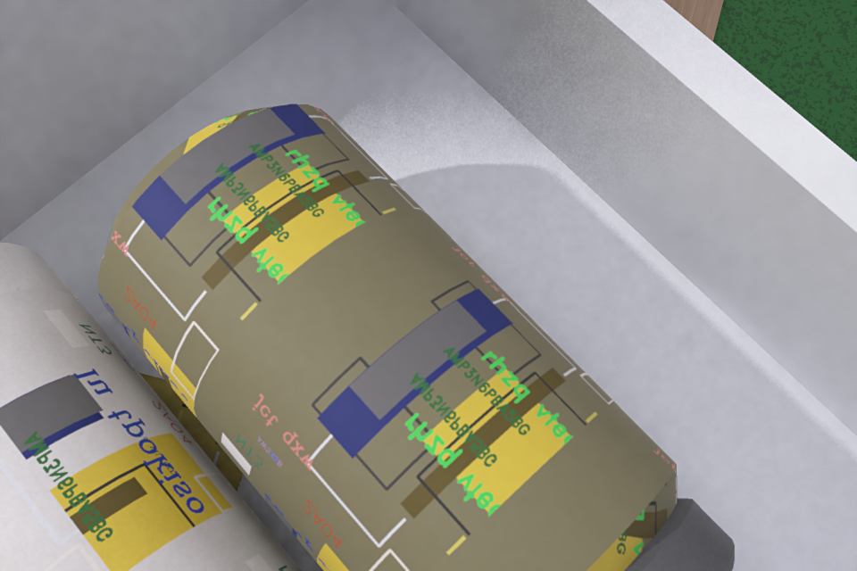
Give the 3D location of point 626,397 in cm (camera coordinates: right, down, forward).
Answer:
(5.1, 2.9, 23.2)

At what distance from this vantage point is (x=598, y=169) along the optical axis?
238mm

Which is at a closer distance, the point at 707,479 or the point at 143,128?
the point at 707,479

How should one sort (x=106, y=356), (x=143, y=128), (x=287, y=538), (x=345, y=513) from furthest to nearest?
(x=143, y=128)
(x=287, y=538)
(x=106, y=356)
(x=345, y=513)

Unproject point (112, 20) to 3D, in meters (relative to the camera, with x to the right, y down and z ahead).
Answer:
(-0.078, -0.065, 0.221)

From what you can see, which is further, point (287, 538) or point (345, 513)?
point (287, 538)

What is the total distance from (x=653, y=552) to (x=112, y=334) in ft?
0.506

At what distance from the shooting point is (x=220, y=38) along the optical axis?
0.256 meters

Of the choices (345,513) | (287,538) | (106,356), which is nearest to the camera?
(345,513)

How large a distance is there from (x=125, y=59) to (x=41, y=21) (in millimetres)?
31

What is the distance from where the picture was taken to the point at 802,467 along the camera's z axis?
0.738 ft

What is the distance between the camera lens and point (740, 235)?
20.3cm

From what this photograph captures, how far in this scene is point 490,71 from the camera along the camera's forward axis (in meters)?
0.249

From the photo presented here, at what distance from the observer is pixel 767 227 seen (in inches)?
7.53

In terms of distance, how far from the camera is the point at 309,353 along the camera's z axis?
0.169 meters

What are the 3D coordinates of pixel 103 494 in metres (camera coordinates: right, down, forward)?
(-0.062, 0.040, 0.170)

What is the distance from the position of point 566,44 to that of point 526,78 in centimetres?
3.0

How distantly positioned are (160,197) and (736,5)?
0.186 m

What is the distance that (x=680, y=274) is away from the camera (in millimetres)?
242

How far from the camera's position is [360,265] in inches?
6.86

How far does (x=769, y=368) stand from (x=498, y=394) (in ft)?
0.331

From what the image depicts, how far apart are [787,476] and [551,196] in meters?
0.095
